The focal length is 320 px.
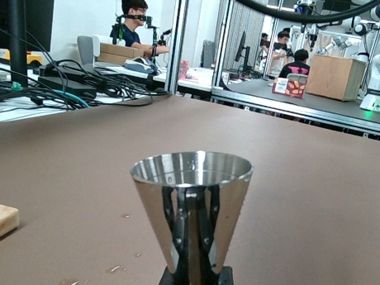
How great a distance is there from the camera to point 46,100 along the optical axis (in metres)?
0.879

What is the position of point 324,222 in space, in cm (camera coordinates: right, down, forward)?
(18.5, 11.0, 42.0)

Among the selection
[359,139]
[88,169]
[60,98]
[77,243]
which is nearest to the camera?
[77,243]

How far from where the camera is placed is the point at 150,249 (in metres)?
0.313

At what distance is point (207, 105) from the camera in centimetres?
122.8

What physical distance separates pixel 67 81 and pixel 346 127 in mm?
1387

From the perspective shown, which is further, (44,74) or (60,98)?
(44,74)

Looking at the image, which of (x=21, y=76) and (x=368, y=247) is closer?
(x=368, y=247)

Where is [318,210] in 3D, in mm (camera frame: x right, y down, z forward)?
(190, 101, 453)

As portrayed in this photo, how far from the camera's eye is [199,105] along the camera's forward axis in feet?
3.878

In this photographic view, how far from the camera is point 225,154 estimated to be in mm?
135

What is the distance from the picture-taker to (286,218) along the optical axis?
0.416 metres

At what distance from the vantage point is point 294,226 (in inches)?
15.68

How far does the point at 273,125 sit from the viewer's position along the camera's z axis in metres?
1.049

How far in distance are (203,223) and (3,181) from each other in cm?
38.8

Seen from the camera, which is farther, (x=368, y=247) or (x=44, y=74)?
(x=44, y=74)

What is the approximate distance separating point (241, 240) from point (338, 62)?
2.564 meters

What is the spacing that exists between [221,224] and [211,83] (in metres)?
1.907

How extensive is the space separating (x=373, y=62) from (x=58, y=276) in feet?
8.254

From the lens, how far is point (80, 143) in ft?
1.945

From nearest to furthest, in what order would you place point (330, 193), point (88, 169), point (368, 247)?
point (368, 247)
point (88, 169)
point (330, 193)

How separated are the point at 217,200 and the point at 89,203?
0.319 meters

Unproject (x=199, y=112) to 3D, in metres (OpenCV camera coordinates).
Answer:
(0.033, -0.096, 1.052)
